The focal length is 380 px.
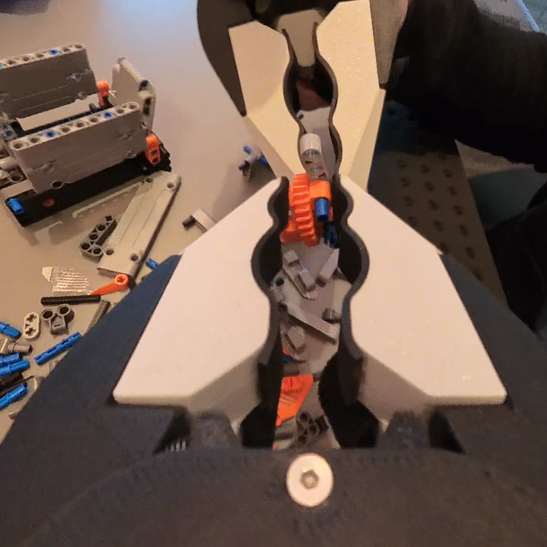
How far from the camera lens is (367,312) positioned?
0.259 ft

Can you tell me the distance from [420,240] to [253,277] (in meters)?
0.045

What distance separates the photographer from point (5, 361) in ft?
0.750

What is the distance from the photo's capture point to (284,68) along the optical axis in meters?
0.154

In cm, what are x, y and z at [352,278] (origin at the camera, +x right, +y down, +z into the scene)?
(2.3, 0.0, 10.6)

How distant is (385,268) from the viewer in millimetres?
88

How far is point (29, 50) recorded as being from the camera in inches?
13.22

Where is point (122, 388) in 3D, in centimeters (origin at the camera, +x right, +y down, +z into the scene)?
(-2.5, 1.8, 7.1)

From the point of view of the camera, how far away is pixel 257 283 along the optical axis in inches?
3.45

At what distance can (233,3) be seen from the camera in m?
0.155

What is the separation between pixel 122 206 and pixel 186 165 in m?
0.061

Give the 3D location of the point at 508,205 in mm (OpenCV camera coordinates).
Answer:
(306, -91, 444)

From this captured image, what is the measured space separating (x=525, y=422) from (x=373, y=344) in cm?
2.7

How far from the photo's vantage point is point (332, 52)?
0.148 metres

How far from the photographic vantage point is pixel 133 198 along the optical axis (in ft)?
0.914
